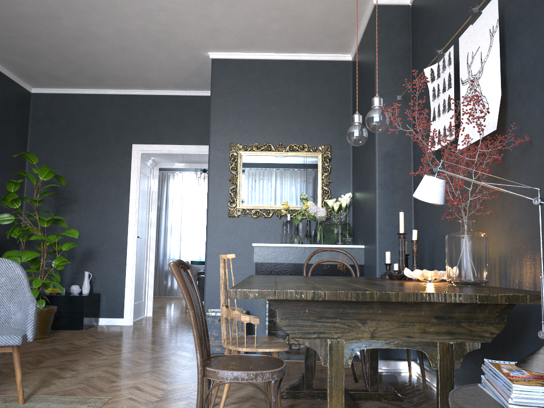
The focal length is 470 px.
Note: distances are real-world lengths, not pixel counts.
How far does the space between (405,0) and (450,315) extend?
309 centimetres

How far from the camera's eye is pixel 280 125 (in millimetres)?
4929

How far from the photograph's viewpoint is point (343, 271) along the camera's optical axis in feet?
13.7

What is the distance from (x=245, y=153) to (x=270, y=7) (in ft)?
4.70

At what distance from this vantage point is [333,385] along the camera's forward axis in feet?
5.43

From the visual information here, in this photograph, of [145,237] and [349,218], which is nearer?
[349,218]

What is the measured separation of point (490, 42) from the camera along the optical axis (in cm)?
224

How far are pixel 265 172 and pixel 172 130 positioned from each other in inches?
73.0

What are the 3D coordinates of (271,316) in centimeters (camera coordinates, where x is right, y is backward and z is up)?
(-1, -468, -105)

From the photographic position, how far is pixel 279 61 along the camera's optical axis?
5001 mm

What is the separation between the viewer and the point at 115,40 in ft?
15.6

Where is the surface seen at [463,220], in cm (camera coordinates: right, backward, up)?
(85, -209, -4)

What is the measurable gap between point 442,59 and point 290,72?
7.68ft

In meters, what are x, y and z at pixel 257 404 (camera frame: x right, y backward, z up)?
(-0.08, -2.69, -1.10)

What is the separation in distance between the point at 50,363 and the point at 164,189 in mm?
7255

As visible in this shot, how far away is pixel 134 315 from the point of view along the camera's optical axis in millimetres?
6154

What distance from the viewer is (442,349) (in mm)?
1668

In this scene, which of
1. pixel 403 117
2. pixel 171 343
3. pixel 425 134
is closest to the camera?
pixel 425 134

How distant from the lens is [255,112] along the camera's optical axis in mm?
4945

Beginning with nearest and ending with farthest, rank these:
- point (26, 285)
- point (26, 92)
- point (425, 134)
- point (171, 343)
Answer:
point (425, 134) < point (26, 285) < point (171, 343) < point (26, 92)

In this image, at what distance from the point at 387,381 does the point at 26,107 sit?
17.8 ft

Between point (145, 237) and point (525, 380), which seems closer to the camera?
point (525, 380)
